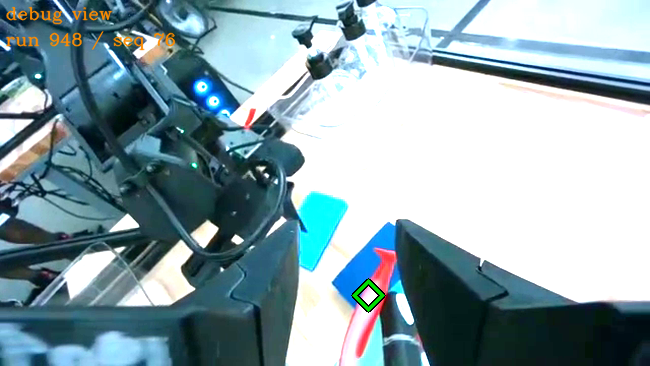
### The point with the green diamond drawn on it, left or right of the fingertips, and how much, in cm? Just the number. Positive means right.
+2.7

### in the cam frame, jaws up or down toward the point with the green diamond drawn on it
down

